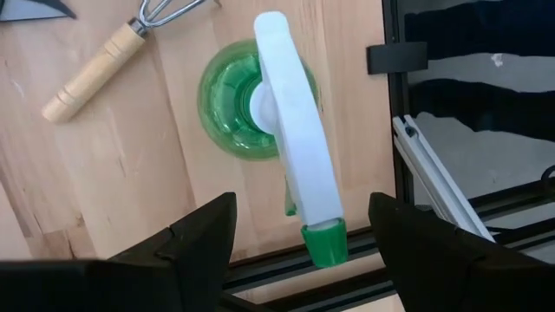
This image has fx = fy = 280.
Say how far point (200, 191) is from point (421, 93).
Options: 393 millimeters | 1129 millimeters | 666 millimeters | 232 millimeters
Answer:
232 millimeters
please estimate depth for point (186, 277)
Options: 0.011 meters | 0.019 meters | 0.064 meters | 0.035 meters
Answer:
0.064 meters
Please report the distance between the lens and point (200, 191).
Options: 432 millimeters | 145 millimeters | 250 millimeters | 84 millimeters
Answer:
250 millimeters
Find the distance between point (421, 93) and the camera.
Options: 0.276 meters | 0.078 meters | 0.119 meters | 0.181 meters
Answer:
0.276 meters
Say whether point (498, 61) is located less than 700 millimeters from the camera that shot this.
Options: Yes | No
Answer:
Yes
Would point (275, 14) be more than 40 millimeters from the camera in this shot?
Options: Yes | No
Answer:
Yes
